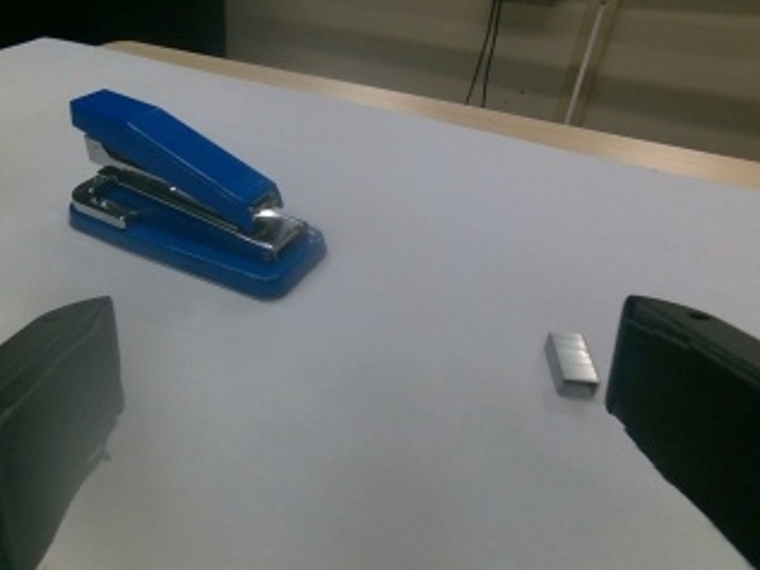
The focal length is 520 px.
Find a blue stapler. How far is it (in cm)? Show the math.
Pixel: (176, 203)
Opposite edges: (164, 261), (211, 143)
Apparent size = sqrt((211 - 164)^2 + (261 - 143)^2) = 127 px
Actual size ≈ 5.8 cm
Depth = focal length * actual size / apparent size = 520 * 5.8 / 127 = 23.7 cm
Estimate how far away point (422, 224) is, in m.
0.271
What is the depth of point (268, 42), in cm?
156.9
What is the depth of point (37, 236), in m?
0.262
